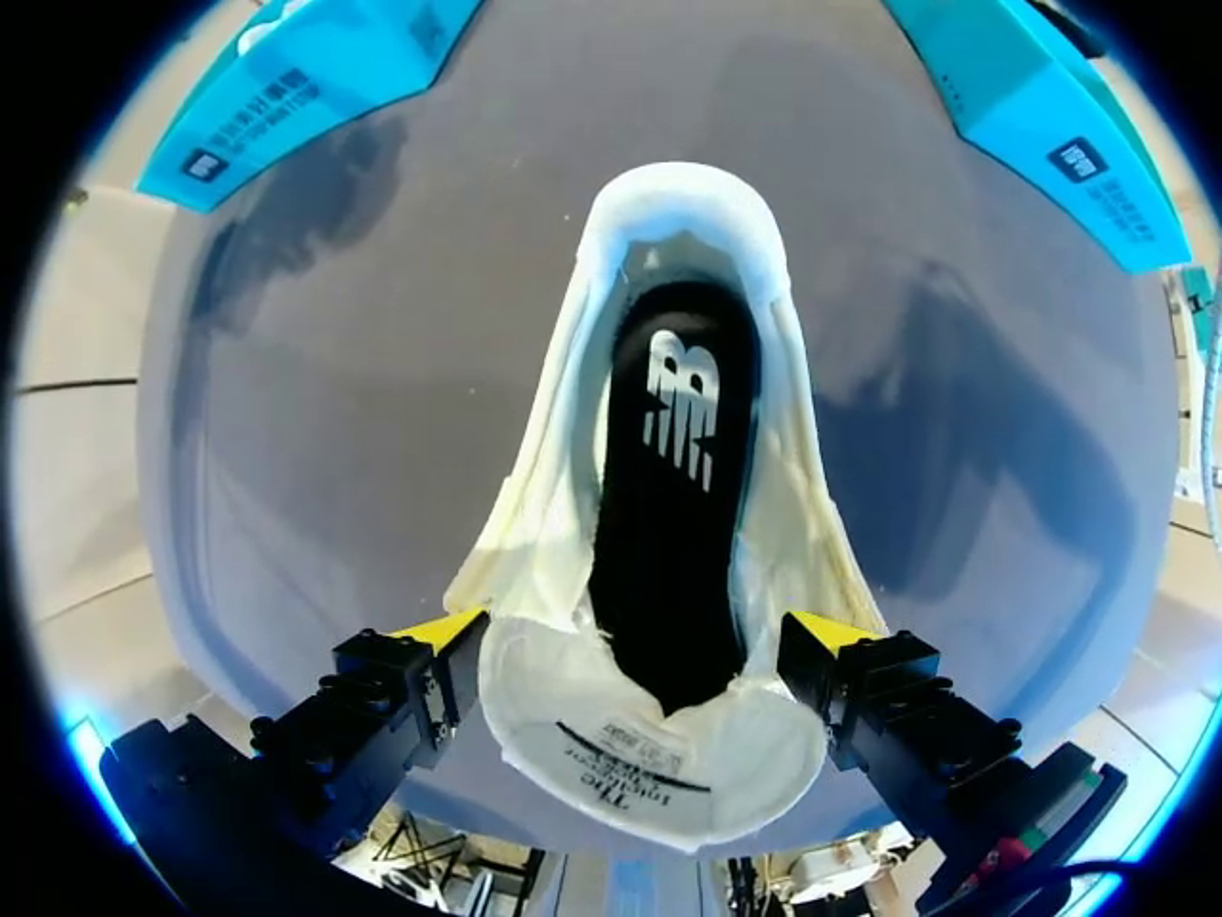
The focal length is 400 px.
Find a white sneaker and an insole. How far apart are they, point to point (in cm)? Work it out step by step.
White sneaker: pixel (663, 392), depth ≈ 15.1 cm
Insole: pixel (684, 362), depth ≈ 14.8 cm
Gap across the image ≈ 1.4 cm
Depth gap = 15.1 - 14.8 = 0.3 cm
Total distance = √(gap across the image² + depth gap²) = √(1.4² + 0.3²) = 1.4 cm
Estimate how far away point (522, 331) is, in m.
0.187
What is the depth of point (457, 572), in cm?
20.5
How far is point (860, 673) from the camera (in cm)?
6.4
